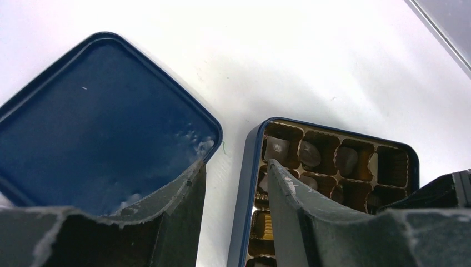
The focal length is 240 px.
Prompt: To slide the blue lid at (99, 122) away from the centre of the photo, which side of it should I push, left or right?
Response: Right.

Prompt: When the blue lid at (99, 122) is dragged toward the photo's centre, which side of it leads, right or left?
Response: Right.

